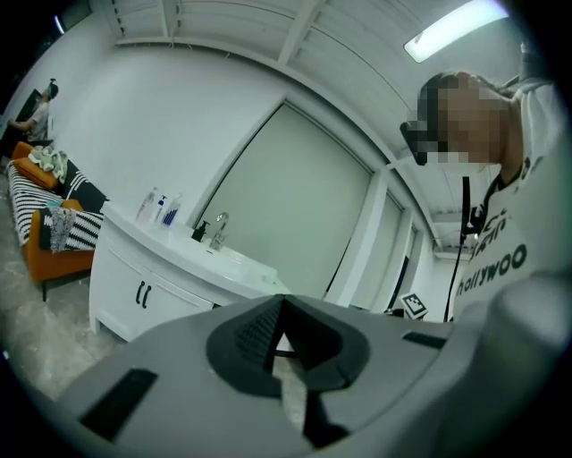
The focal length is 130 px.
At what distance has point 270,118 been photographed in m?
1.246

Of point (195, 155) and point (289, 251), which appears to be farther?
point (289, 251)

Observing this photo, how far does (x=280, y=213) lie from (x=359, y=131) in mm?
1570

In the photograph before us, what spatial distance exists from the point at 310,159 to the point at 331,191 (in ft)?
1.428

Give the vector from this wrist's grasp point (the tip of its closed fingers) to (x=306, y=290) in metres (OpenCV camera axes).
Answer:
(0.210, 0.611, 1.276)

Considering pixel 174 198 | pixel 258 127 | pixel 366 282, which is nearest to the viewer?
pixel 174 198

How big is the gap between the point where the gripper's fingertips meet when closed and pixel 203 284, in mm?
538

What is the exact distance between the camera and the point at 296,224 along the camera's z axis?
1.338m

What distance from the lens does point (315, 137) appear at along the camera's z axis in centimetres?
143.0

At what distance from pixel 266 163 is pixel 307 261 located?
1081mm

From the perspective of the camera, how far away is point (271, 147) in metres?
1.250

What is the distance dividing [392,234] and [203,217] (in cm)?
265.6

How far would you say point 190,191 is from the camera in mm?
859

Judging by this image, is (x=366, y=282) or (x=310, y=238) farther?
(x=366, y=282)

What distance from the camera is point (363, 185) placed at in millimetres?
1686

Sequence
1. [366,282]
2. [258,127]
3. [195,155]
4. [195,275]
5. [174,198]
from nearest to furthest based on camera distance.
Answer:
[195,275]
[174,198]
[195,155]
[258,127]
[366,282]

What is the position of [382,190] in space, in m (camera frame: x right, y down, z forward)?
(1.344, -0.534, 1.601)

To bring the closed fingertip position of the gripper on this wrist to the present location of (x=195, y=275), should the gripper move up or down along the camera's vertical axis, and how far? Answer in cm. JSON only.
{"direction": "down", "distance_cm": 13.6}

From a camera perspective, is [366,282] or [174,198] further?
[366,282]

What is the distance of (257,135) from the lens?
3.953 ft

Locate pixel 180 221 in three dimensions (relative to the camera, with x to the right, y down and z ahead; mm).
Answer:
(-763, -58, 834)

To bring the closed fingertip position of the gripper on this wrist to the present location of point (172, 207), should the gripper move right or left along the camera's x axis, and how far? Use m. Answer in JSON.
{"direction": "left", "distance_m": 0.738}

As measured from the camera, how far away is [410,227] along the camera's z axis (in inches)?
72.09

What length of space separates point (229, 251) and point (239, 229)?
0.278m

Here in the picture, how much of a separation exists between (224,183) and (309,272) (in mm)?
1217

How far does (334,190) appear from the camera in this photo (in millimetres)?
1507

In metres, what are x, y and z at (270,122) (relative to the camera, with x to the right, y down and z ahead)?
(-0.173, -1.181, 1.248)
